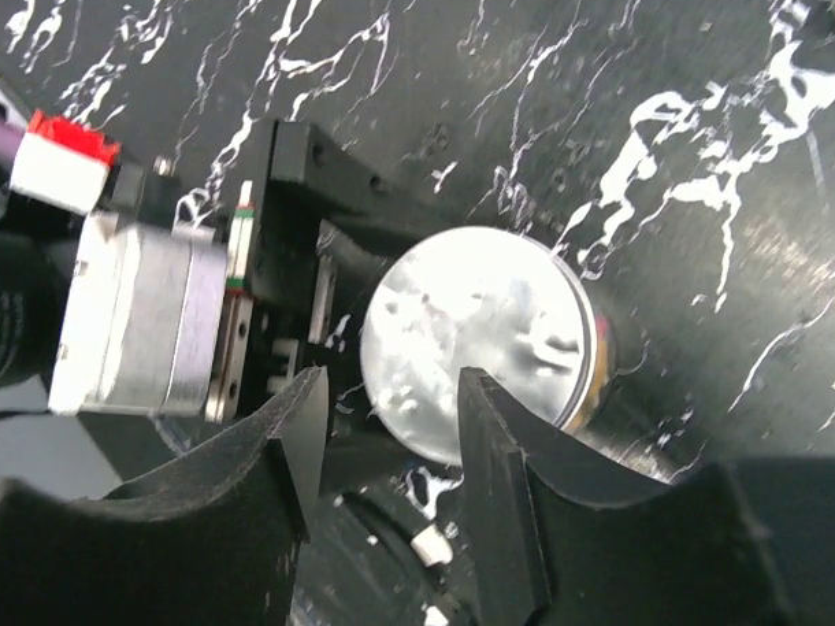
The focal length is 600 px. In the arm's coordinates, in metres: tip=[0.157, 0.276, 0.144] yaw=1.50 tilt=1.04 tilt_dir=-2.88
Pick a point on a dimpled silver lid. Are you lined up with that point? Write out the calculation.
Dimpled silver lid: at (481, 303)
Spot straight below the gripper: (535, 367)
Error right in the image ≈ 0.001 m
Error up in the image ≈ 0.023 m
Image right, in the arm's axes = (cos(yaw), sin(yaw)) = (cos(1.50), sin(1.50)) = (0.071, 0.997)
Image up, in the arm's axes = (-sin(yaw), cos(yaw)) = (-0.997, 0.071)
Move = error right × image right + error up × image up = 0.001 × (0.071, 0.997) + 0.023 × (-0.997, 0.071) = (-0.023, 0.003) m
Target = tip + move = (0.157, 0.276) + (-0.023, 0.003) = (0.134, 0.279) m
Distance to move = √((-0.023)² + 0.003²) = 0.023 m
Lined up (within 0.02 m)? 0.023 ≥ 0.02, so no
